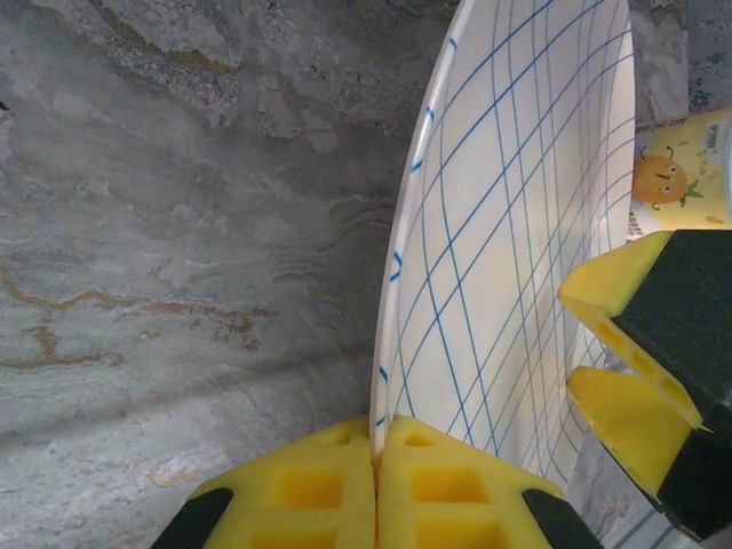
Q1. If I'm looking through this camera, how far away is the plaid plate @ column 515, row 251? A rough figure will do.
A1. Depth: 15 centimetres.

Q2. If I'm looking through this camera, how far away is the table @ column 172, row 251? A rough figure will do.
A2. Depth: 13 centimetres.

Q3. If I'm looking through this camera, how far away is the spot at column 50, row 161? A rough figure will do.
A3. Depth: 11 centimetres.

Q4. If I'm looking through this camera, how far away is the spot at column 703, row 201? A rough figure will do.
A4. Depth: 24 centimetres.

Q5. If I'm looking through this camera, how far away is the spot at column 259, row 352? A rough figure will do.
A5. Depth: 15 centimetres.

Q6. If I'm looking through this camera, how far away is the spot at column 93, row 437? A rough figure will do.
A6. Depth: 12 centimetres.

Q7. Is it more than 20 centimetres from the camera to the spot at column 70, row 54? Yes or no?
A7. no

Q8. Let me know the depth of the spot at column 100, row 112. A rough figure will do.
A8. Depth: 12 centimetres.

